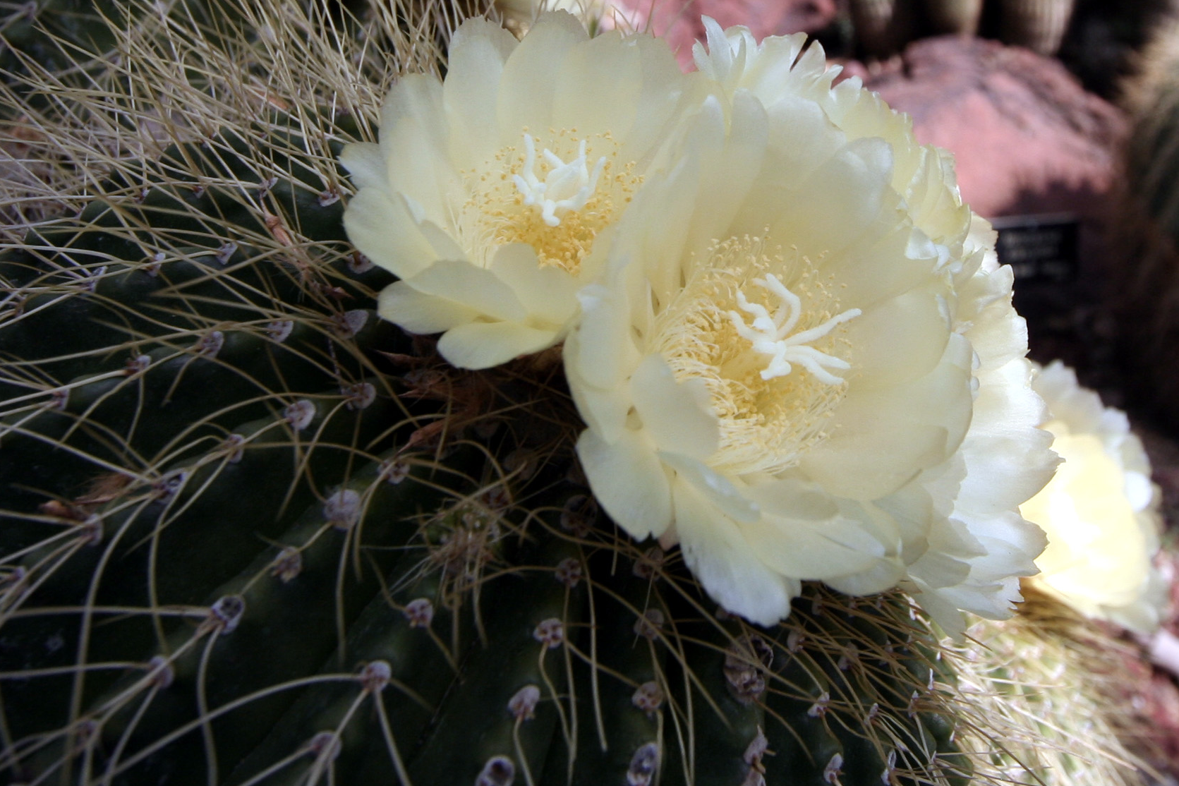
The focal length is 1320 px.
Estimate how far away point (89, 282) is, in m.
0.342
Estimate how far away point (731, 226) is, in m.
0.350
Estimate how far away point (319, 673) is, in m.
0.299
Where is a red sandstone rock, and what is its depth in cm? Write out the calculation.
Position in the image: (1006, 124)
Edge pixels: (852, 63), (1110, 182)
Apparent span = √((1110 - 852)² + (182 - 63)²) = 284 px
Physical span ≈ 35.9 cm
Distance = focal length × physical span / apparent span = 1320 × 35.9 / 284 = 166.9 cm
